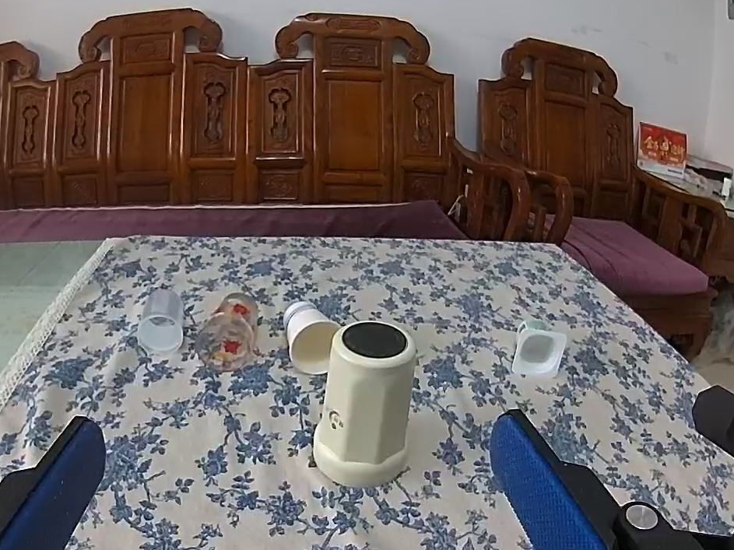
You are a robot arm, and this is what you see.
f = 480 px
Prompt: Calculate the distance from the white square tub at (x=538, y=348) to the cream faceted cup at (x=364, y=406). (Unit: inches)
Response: I'd say 12.1 in.

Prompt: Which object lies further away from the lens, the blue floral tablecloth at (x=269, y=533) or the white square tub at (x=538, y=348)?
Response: The white square tub, I'd say.

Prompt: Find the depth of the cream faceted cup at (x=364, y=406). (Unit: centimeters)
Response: It's roughly 37.5 cm from the lens.

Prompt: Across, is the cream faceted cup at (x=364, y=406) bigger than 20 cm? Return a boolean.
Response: false

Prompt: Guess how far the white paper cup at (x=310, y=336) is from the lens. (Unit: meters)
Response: 0.554 m or so.

